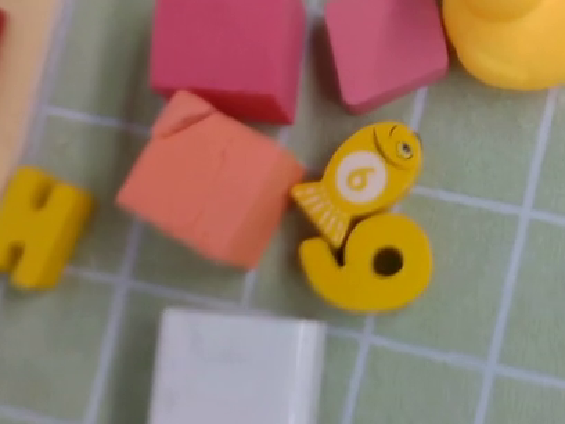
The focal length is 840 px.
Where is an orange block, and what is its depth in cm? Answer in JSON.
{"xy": [211, 180], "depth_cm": 23.3}
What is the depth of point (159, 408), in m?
0.243
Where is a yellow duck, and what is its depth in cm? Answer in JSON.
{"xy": [524, 15], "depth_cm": 23.5}
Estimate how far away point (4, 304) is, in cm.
28.0
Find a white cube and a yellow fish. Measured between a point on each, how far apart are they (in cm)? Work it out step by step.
White cube: at (233, 403), depth ≈ 24.0 cm
Yellow fish: at (356, 178), depth ≈ 25.4 cm
Difference across the image ≈ 7.5 cm
Depth difference = 25.4 − 24.0 = 1.4 cm
Distance = √(difference across the image² + depth difference²) = √(7.5² + 1.4²) = 7.6 cm
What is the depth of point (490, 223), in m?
0.266
